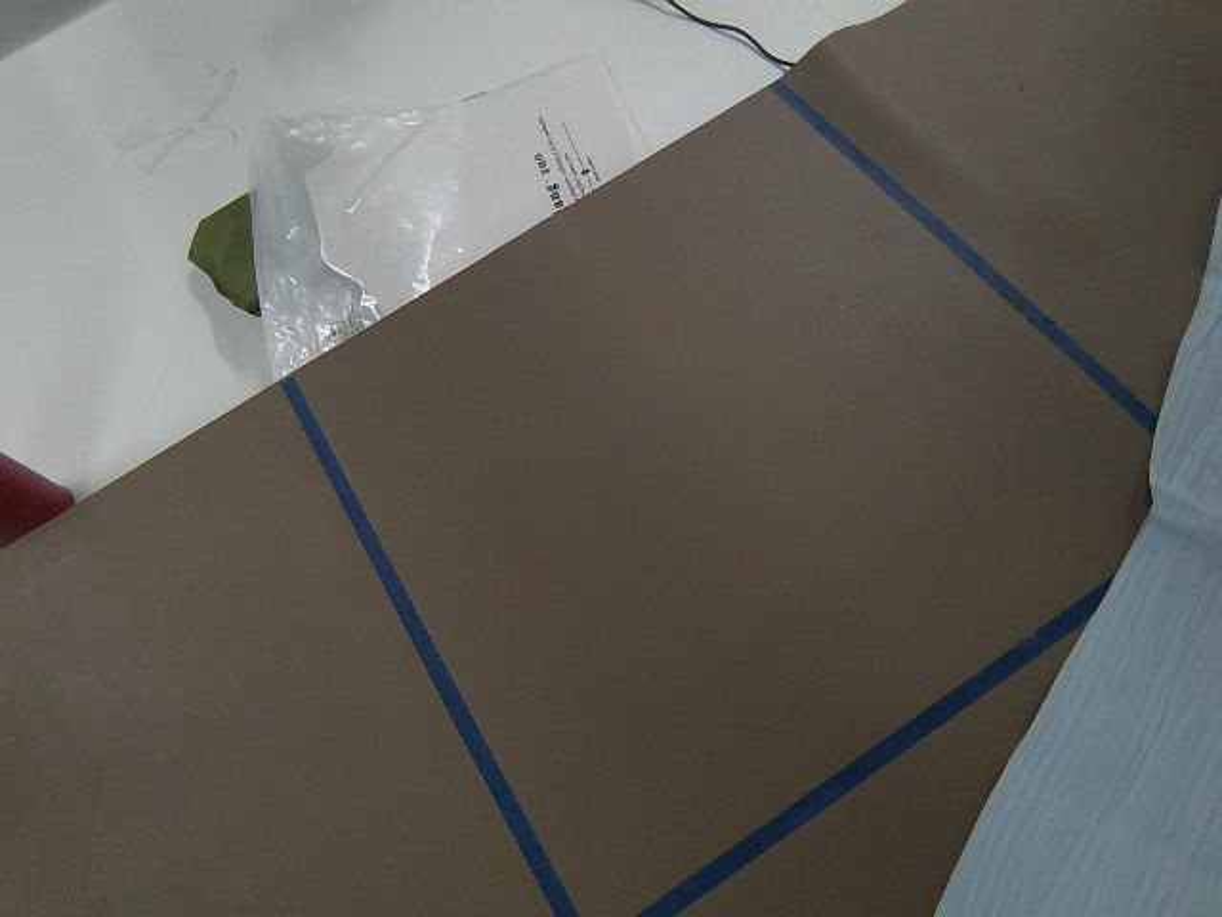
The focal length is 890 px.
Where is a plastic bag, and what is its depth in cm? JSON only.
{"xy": [375, 205], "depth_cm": 76.7}
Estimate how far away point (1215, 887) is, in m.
0.39
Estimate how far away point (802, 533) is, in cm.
49.1
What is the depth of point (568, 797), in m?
0.45
